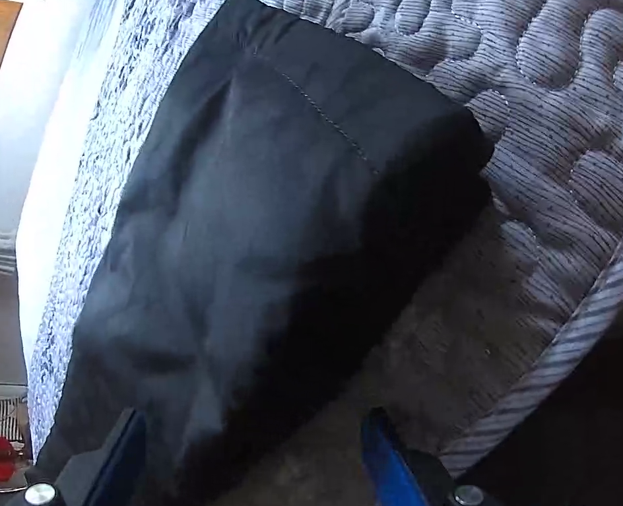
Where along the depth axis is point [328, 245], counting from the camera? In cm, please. 10.4
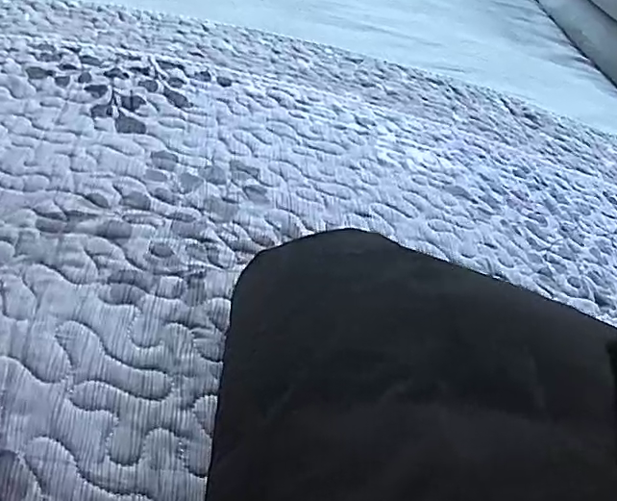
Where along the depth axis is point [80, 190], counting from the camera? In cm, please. 35.1
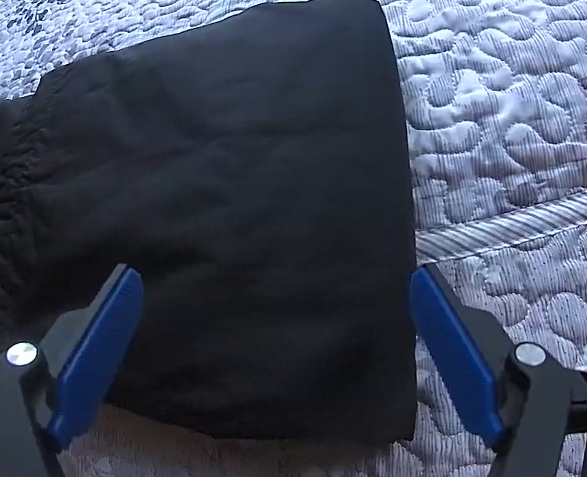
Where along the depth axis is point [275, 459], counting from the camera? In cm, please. 18.2
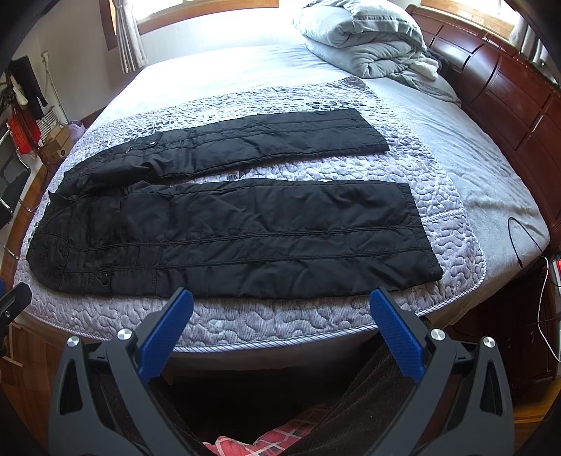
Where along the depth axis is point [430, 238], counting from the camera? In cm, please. 33.0
